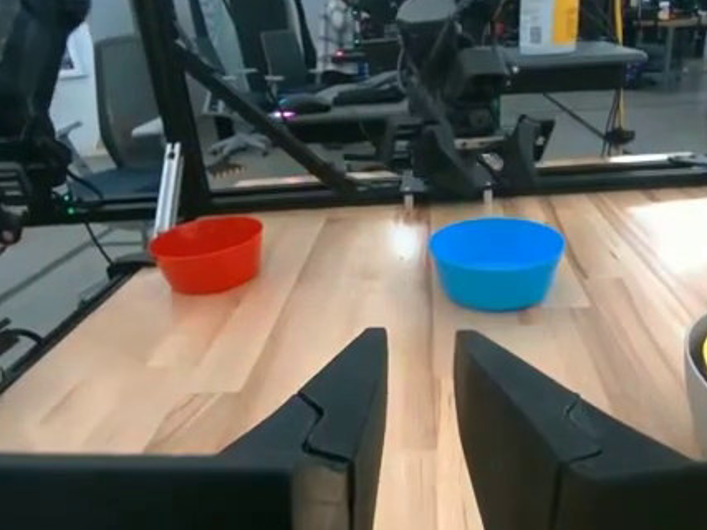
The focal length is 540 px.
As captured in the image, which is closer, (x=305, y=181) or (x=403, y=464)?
(x=403, y=464)

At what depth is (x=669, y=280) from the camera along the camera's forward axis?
1.544ft

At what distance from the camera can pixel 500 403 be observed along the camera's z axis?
78 millimetres

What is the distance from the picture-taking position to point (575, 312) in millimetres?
443

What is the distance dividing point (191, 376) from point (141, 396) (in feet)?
0.122

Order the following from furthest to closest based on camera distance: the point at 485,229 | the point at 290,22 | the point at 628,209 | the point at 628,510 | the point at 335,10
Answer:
the point at 290,22
the point at 335,10
the point at 628,209
the point at 485,229
the point at 628,510

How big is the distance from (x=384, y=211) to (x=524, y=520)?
26.26 inches

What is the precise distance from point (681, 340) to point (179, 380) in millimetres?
381

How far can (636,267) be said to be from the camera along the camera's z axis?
0.500m

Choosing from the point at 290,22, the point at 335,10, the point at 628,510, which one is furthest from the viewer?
the point at 290,22

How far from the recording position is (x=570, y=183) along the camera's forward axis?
0.717 meters

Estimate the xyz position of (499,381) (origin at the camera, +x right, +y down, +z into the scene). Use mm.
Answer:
(22, 17, 79)

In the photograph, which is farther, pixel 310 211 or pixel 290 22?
pixel 290 22

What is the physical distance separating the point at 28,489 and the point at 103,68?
8.929 feet

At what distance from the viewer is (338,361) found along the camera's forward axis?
88 millimetres

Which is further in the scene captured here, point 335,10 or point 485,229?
point 335,10

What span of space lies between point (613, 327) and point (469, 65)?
0.276m

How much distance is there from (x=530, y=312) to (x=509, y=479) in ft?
1.303

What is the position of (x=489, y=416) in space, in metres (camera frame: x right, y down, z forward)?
(0.021, 0.024, 0.083)

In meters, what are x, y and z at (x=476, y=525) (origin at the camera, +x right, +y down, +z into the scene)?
(0.063, 0.133, 0.271)

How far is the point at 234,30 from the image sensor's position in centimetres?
451.2

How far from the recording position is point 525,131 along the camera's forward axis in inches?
20.99

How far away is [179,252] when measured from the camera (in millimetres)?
589
